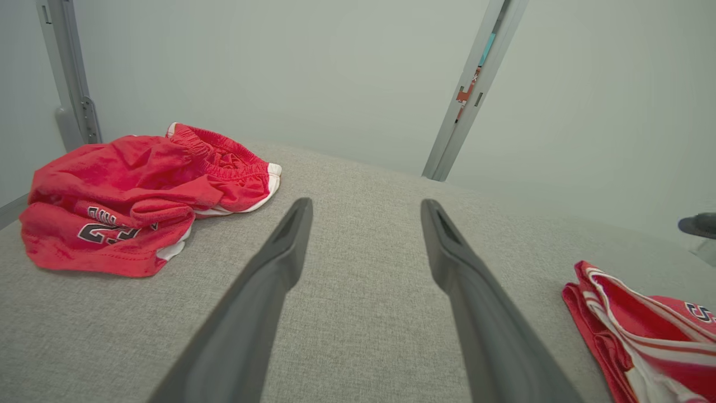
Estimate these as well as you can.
Input: Is pixel <641, 154> less than 2 m out from the lens? (yes/no)
Output: yes
Input: Can you see whether pixel <69, 131> or pixel <79, 253> is farther from the camera?
Output: pixel <69, 131>
Input: Which has the larger depth value, pixel <71, 355> or pixel <437, 47>?
Output: pixel <437, 47>
Input: Depth estimate for pixel <379, 234>, please. Give it in m. Leave out the unit.
Output: 0.303
Input: What's the depth of pixel <276, 358> in this frame (m)? Leave out the unit.
Output: 0.179
Input: What distance separates pixel <276, 358> from pixel <437, 47> (m)? Leave out the unit.
Output: 0.685
